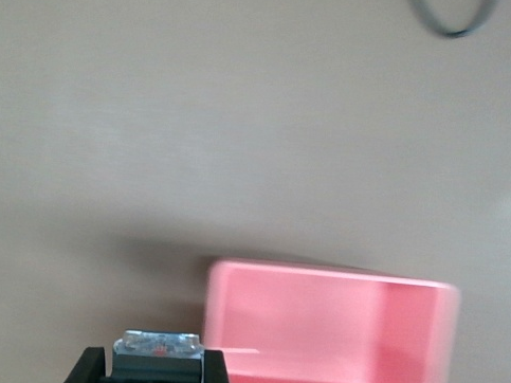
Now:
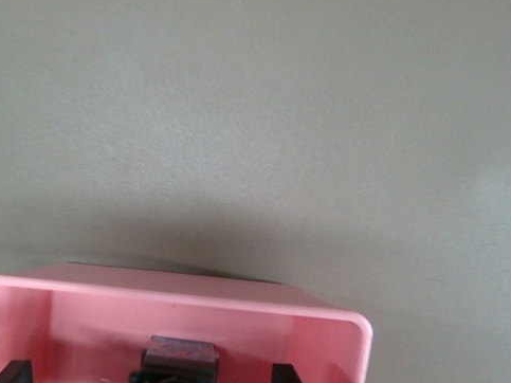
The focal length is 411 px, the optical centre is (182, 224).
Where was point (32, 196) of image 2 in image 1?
[205, 209]
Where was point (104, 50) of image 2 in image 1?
[256, 112]
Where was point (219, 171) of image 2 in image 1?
[331, 193]
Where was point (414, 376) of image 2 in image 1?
[458, 330]
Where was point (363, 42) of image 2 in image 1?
[426, 108]
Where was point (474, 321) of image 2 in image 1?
[499, 293]
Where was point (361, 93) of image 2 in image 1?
[425, 142]
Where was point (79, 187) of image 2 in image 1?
[237, 204]
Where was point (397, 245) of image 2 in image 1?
[447, 242]
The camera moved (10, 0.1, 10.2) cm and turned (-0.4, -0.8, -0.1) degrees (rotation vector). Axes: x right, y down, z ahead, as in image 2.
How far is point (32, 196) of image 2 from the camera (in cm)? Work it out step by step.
Same point in image 1: (205, 209)
Lens distortion: small
With the camera's turn undone = (205, 209) rotated by (0.4, 0.8, 0.1) degrees = (211, 206)
Shift in x = 211 - 32 = 179 px
Pixels from centre = 211 - 182 = 29 px
Depth = (focal length * move right - pixels from centre * move ahead) / shift = (411 * 10 - 29 * 10.2) / 179 = (4110 - 295.8) / 179 = 3814.2 / 179 = 21.3 cm
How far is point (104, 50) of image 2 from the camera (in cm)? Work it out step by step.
Same point in image 1: (256, 112)
Lens distortion: small
With the camera's turn undone = (256, 112) rotated by (0.4, 0.8, 0.1) degrees = (262, 109)
Shift in x = 262 - 104 = 158 px
Pixels from centre = 262 - 182 = 80 px
Depth = (focal length * move right - pixels from centre * move ahead) / shift = (411 * 10 - 80 * 10.2) / 158 = (4110 - 816) / 158 = 3294 / 158 = 20.8 cm
